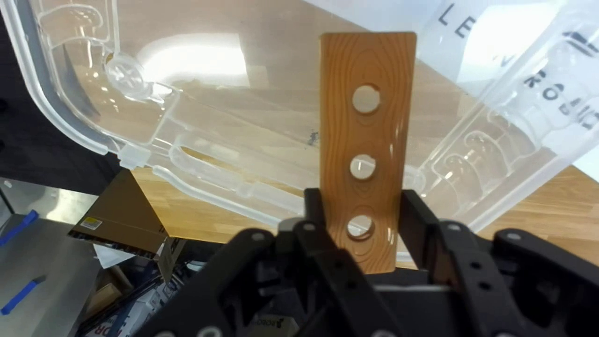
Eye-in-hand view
Input: Is the point at (255, 204) at less than 100 millimetres from the camera?
A: Yes
B: No
Output: B
Input: Is the point at (108, 44) at less than 340 millimetres from the camera?
A: Yes
B: No
Output: A
Input: Is the point at (39, 36) at less than 400 millimetres from the camera?
A: No
B: Yes
Output: B
Input: Is the point at (18, 15) at less than 84 millimetres from the camera?
A: No
B: Yes
Output: A
Input: Is the point at (78, 211) at less than 3000 millimetres from the camera?
A: No
B: Yes
Output: B
Input: Is the point at (39, 237) at less than 5000 millimetres from the camera?
A: No
B: Yes
Output: B
Input: Tell me how far into the scene the point at (348, 288) sits, measured from the camera.
A: 160 millimetres
B: 294 millimetres
C: 538 millimetres
D: 88 millimetres
Output: D
Input: Can you estimate how far the point at (78, 211) is from the point at (39, 36)?
A: 4996 millimetres
B: 2465 millimetres
Output: B
